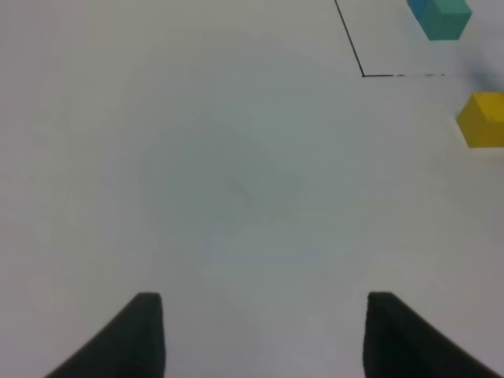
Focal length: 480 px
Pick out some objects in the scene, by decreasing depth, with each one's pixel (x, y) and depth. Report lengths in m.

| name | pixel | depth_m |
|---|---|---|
| green block | [441, 20] | 0.570 |
| yellow block | [480, 121] | 0.474 |

